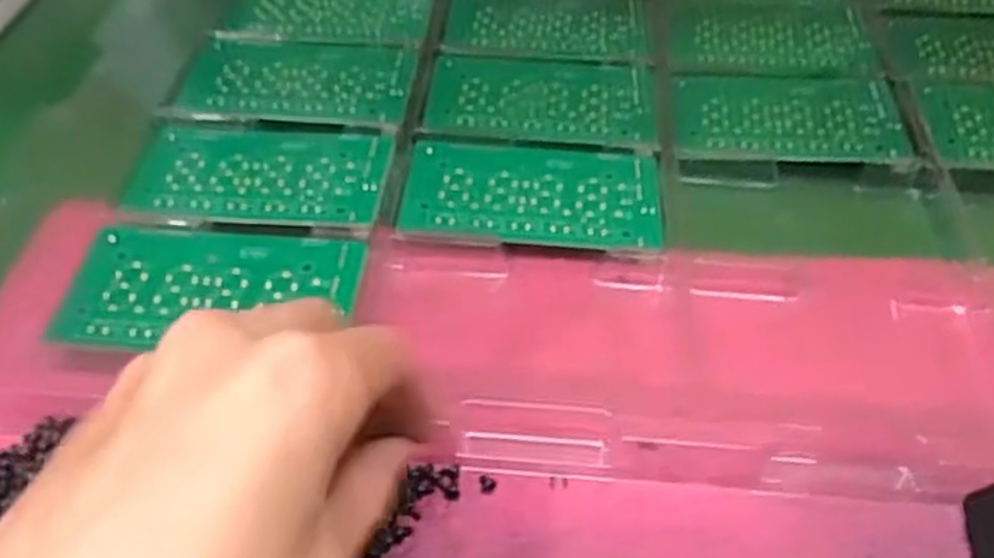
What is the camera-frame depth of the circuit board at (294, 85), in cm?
42.6
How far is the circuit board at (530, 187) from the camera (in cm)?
37.1
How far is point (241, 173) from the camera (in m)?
0.371
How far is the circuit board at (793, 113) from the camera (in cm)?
42.0
